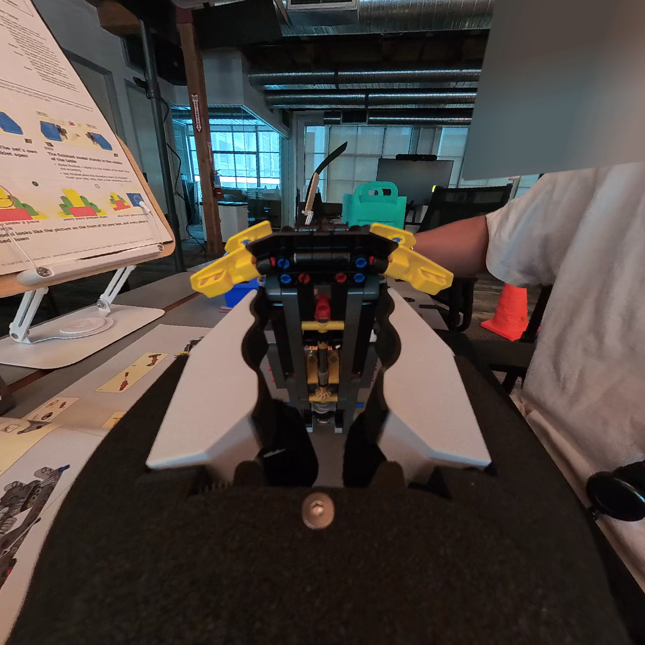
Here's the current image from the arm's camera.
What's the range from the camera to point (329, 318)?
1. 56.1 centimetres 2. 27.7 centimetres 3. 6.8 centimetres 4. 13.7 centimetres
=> 4. 13.7 centimetres
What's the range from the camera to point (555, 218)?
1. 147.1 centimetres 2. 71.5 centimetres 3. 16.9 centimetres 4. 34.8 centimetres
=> 4. 34.8 centimetres
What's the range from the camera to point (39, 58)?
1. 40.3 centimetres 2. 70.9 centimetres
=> 1. 40.3 centimetres
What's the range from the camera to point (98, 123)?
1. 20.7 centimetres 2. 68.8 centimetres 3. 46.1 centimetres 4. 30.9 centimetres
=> 3. 46.1 centimetres
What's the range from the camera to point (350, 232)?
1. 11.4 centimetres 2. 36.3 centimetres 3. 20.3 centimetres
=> 1. 11.4 centimetres
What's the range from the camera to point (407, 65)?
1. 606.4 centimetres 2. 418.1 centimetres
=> 2. 418.1 centimetres
